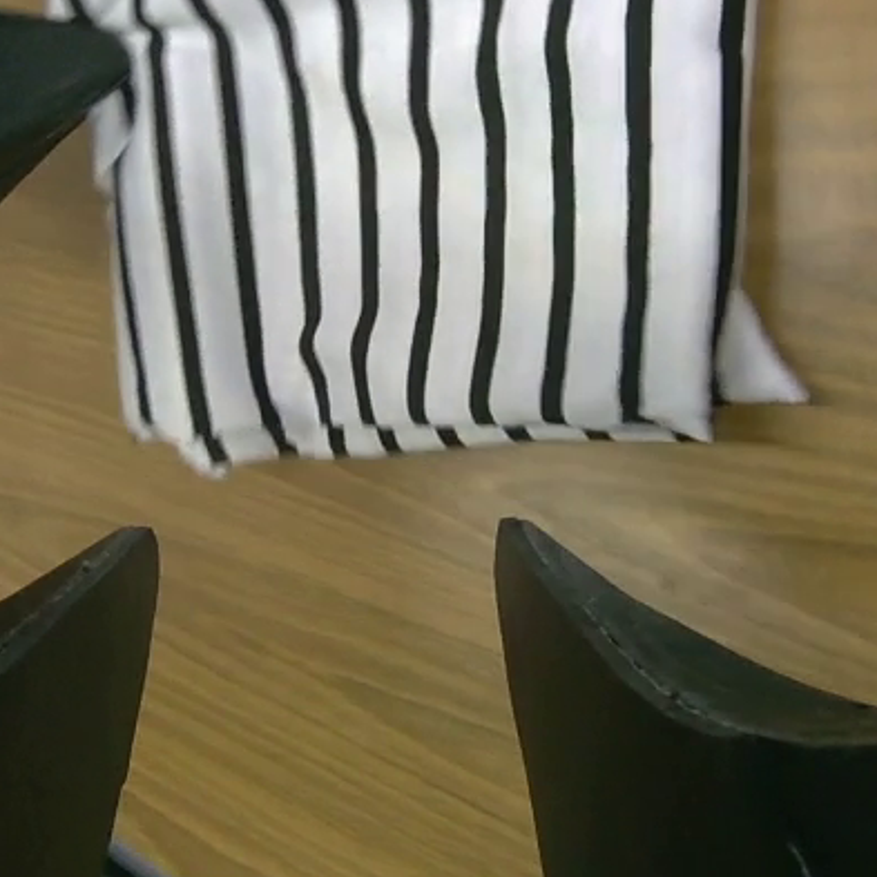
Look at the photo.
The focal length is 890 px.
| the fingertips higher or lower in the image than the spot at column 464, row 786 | Higher |
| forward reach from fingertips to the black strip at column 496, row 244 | 3.6 in |
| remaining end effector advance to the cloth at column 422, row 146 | 4.5 in |
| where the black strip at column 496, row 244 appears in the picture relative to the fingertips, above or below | Above |
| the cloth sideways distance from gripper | Right 0.9 in |
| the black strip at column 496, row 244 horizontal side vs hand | Right |
